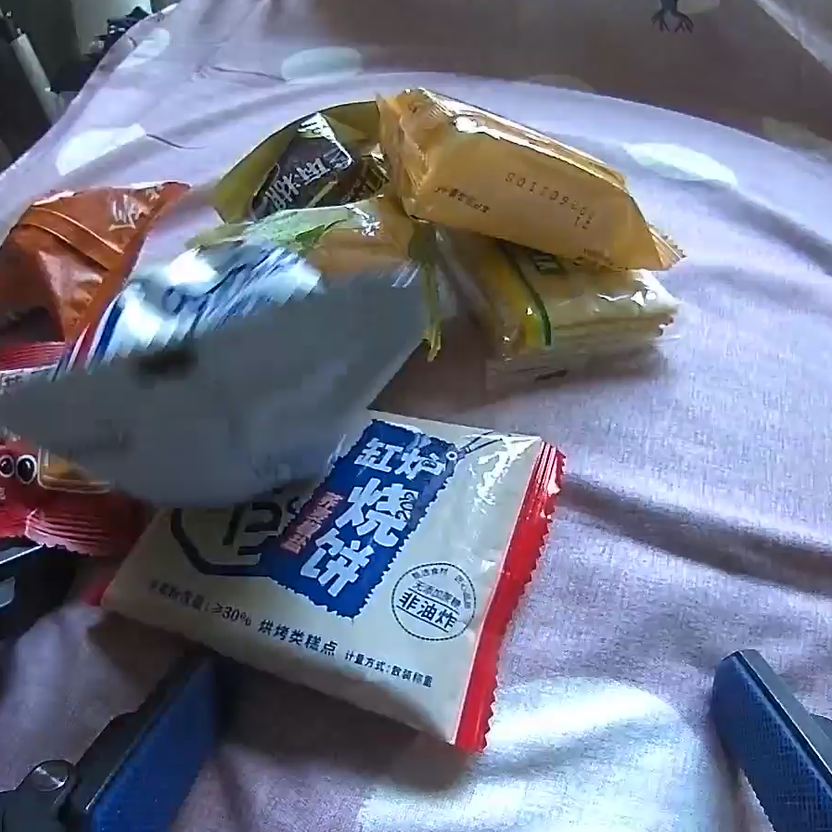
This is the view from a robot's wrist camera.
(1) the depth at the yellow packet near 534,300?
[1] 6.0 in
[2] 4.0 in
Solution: 1
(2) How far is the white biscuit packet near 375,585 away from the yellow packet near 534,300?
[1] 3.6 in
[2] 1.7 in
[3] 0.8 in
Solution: 1
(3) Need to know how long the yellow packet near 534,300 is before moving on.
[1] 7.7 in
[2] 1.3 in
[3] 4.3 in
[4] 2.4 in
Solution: 4
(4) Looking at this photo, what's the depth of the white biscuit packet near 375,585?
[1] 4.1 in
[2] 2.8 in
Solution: 1
